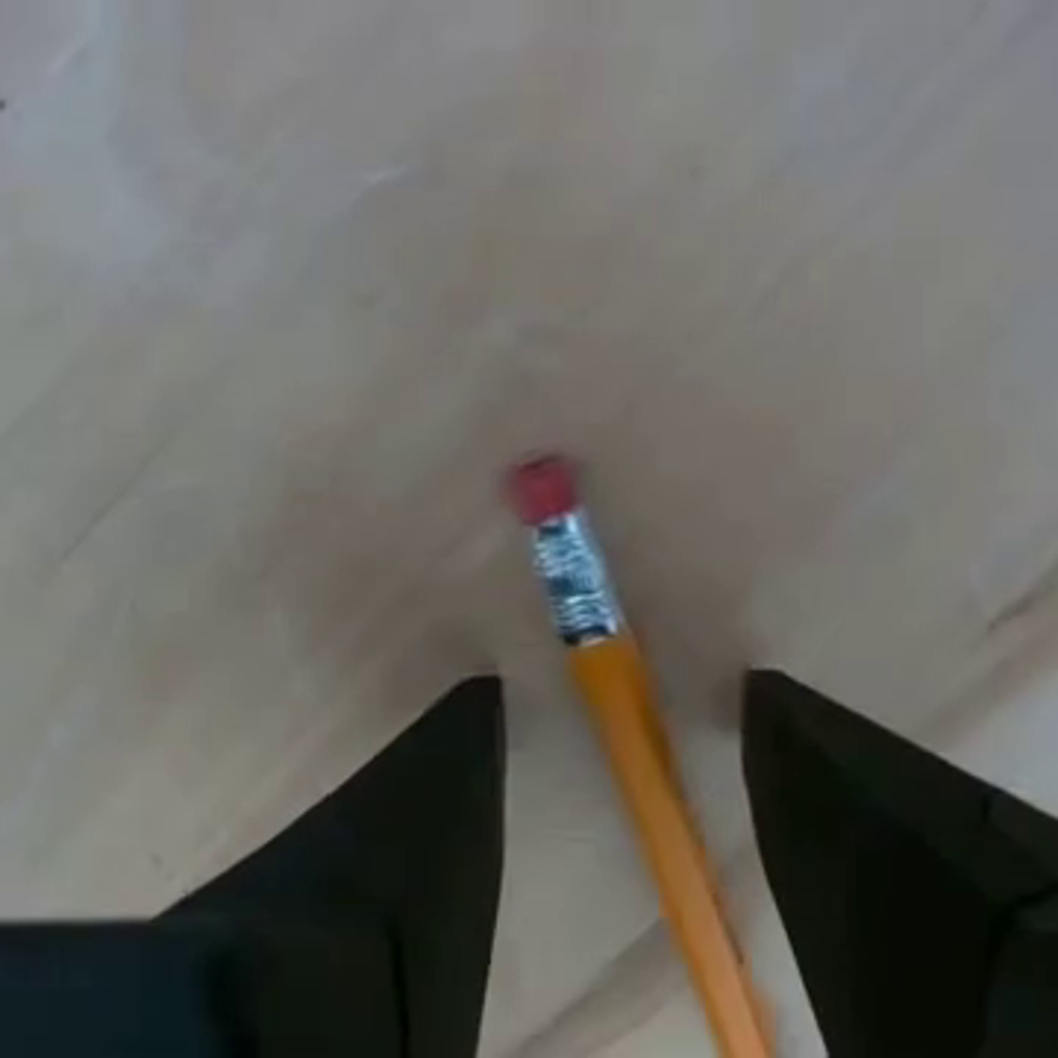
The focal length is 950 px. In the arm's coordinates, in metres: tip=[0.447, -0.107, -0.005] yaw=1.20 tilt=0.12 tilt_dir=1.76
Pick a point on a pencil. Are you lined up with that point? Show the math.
Pencil: pixel (612, 706)
Spot straight below the gripper: (613, 705)
Gap right in the image ≈ -0.001 m
Gap up in the image ≈ 0.003 m
Image right, in the arm's axes = (cos(yaw), sin(yaw)) = (cos(1.20), sin(1.20)) = (0.362, 0.932)
Image up, in the arm's axes = (-sin(yaw), cos(yaw)) = (-0.932, 0.362)
Move = gap right × image right + gap up × image up = -0.001 × (0.362, 0.932) + 0.003 × (-0.932, 0.362) = (-0.003, 0.000) m
Goal = tip + move = (0.447, -0.107) + (-0.003, 0.000) = (0.444, -0.107) m
Length of the move = √((-0.003)² + 0.000²) = 0.003 m
Lined up (within 0.02 m)? 0.003 < 0.02, so yes
